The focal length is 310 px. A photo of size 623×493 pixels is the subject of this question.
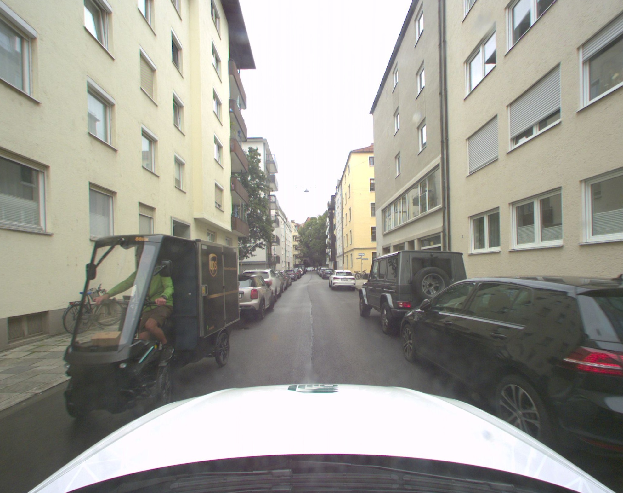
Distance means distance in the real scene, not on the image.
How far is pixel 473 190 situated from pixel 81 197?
11920 millimetres

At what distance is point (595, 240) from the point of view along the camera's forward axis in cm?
631

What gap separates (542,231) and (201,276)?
27.0 feet

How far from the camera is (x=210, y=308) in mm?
4485

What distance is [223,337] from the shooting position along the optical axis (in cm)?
492

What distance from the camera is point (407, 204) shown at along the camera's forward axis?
17927 mm

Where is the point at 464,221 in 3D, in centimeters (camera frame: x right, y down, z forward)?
(562, -87, 1136)

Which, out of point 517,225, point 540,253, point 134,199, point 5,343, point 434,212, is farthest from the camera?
point 434,212

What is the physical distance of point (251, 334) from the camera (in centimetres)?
714

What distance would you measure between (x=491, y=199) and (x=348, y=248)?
3745cm

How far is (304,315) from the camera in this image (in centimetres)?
1002

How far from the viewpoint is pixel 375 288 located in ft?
28.3

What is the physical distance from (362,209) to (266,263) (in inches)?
588

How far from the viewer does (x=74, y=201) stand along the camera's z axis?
771cm

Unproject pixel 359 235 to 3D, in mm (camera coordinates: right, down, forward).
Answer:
(6297, -1288, 40545)

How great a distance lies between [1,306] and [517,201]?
12.2 metres

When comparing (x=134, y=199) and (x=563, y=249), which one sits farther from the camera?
(x=134, y=199)

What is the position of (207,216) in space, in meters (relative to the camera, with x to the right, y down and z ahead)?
(-5.59, -1.55, 16.55)

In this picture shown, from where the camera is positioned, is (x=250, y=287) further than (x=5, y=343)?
Yes

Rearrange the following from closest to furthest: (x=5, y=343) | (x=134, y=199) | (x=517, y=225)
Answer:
(x=5, y=343), (x=517, y=225), (x=134, y=199)

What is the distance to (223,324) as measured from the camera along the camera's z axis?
491cm

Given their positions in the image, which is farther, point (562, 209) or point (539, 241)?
point (539, 241)

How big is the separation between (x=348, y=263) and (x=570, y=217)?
1572 inches
